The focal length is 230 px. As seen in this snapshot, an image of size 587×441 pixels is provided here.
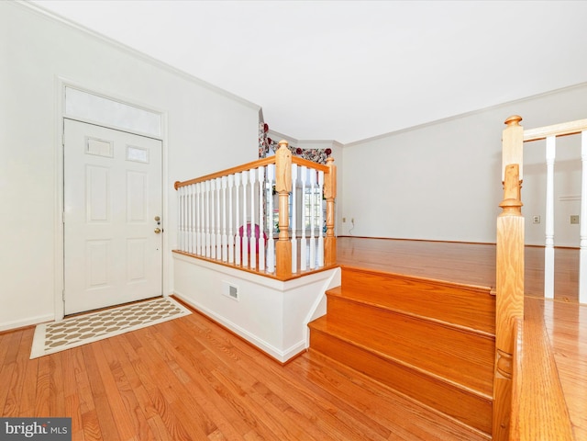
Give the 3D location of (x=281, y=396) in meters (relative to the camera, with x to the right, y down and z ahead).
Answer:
(-0.07, 0.97, 1.26)

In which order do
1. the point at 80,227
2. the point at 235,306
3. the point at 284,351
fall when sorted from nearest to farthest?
1. the point at 284,351
2. the point at 235,306
3. the point at 80,227

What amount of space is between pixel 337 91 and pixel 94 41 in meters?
2.92

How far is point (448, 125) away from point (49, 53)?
18.3 feet

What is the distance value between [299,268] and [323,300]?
36cm

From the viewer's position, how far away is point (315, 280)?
1.80 metres

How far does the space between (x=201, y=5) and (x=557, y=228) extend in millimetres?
5176

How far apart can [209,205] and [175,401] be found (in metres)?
1.76

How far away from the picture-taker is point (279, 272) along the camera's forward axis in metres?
1.59

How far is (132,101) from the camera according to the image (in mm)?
2574

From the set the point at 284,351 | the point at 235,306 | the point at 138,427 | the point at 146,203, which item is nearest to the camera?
the point at 138,427

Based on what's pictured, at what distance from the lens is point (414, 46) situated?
2.52 meters

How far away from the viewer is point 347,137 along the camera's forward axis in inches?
208

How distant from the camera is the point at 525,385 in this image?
1.96 ft

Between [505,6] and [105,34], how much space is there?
385 cm

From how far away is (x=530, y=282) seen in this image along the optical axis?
1625mm

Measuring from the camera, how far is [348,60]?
9.02 ft

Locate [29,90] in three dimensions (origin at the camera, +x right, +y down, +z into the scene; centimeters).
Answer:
(-234, -115, 202)

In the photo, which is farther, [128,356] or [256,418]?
[128,356]

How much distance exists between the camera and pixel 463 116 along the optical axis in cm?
405

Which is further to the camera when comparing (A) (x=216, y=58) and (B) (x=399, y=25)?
(A) (x=216, y=58)

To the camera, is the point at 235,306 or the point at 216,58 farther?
the point at 216,58

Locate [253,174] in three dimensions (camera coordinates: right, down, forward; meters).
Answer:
(-0.31, -0.36, 1.80)
